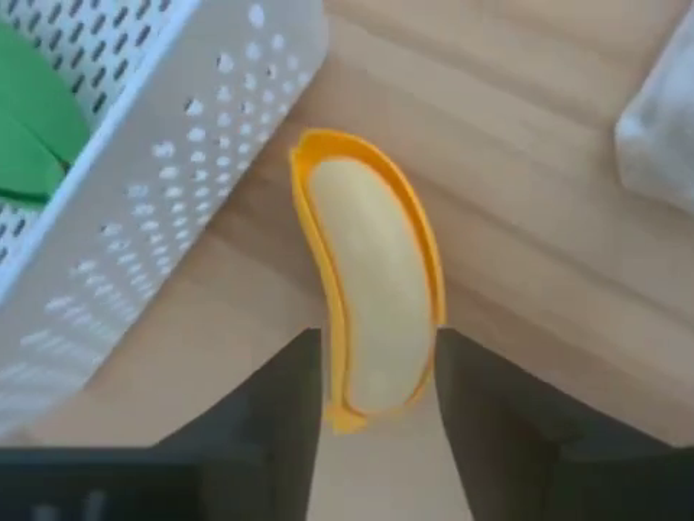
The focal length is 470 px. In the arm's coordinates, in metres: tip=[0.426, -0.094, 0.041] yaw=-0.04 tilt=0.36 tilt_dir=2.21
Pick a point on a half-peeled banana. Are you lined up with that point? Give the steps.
Half-peeled banana: pixel (372, 295)
Spot straight below the gripper: (397, 323)
Gap right in the picture ≈ -0.007 m
Gap up in the picture ≈ 0.008 m
Picture right, in the arm's axes = (cos(yaw), sin(yaw)) = (cos(-0.04), sin(-0.04)) = (0.999, -0.040)
Picture up, in the arm's axes = (-sin(yaw), cos(yaw)) = (0.040, 0.999)
Move = gap right × picture right + gap up × picture up = -0.007 × (0.999, -0.040) + 0.008 × (0.040, 0.999) = (-0.007, 0.008) m
Goal = tip + move = (0.426, -0.094) + (-0.007, 0.008) = (0.419, -0.086) m
Distance to move = √((-0.007)² + 0.008²) = 0.011 m
Lined up (within 0.02 m)? 0.011 < 0.02, so yes
